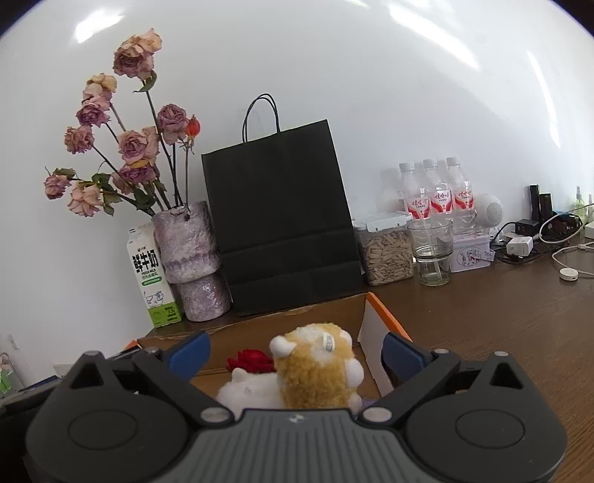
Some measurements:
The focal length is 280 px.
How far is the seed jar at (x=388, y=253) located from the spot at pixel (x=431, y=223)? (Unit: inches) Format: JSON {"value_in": 4.5}
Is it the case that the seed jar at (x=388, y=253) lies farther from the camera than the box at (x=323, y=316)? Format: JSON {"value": true}
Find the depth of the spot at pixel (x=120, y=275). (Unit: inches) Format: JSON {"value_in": 26.3}
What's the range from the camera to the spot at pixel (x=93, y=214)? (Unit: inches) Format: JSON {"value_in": 16.5}
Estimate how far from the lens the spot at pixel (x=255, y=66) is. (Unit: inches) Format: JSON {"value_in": 20.3}
